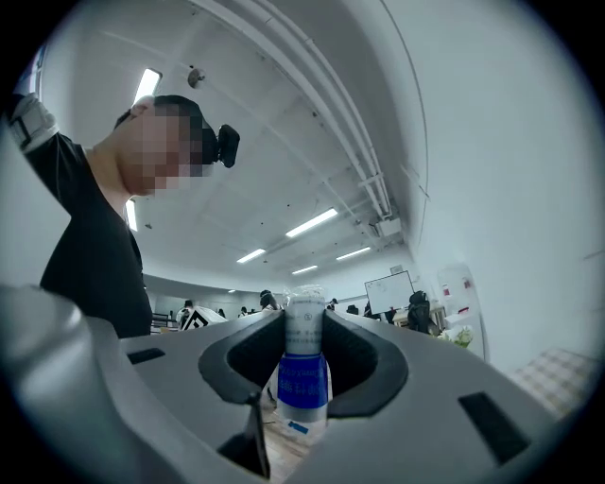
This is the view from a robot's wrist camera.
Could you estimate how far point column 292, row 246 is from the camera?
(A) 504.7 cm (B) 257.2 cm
A
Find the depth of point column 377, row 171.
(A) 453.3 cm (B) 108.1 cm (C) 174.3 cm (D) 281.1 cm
C
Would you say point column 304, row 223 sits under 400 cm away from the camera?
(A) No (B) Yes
B
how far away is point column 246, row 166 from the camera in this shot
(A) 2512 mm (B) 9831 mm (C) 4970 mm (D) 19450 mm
A
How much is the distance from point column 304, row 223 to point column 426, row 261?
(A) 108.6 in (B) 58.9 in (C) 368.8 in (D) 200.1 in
A
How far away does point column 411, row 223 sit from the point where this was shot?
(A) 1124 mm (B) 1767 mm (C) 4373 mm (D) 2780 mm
D
